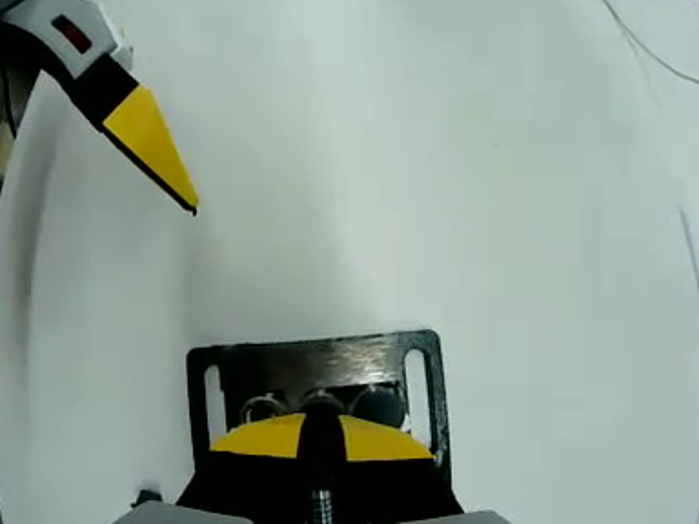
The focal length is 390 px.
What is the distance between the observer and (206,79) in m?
0.246

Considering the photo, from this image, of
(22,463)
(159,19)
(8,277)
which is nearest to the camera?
(22,463)

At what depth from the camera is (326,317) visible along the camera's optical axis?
20.9 centimetres

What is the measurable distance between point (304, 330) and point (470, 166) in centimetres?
14.6

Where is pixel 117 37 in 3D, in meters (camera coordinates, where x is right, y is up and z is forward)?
(-0.086, 0.084, 0.107)

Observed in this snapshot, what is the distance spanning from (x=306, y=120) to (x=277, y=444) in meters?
0.206

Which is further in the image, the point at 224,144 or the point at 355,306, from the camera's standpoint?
the point at 224,144

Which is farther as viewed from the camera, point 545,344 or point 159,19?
point 159,19

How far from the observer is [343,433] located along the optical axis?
9.2 cm

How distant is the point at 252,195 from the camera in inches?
8.85

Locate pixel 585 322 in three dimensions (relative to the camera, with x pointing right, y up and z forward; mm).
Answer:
(154, -42, 216)

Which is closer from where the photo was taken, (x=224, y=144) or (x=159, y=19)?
(x=224, y=144)

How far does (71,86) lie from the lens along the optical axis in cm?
10.2

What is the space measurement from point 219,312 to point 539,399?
0.195 m

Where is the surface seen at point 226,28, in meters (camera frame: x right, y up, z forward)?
(-0.096, 0.189, 0.261)

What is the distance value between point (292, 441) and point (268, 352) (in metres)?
0.077

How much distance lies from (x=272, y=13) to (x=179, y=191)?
22.9 centimetres

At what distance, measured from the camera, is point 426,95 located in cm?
25.0

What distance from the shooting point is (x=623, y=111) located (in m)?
0.264

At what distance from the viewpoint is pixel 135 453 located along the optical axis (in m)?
0.181

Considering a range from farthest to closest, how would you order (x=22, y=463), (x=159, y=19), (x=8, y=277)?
(x=159, y=19) → (x=8, y=277) → (x=22, y=463)

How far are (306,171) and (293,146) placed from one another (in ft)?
0.067

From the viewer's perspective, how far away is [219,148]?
0.232 m
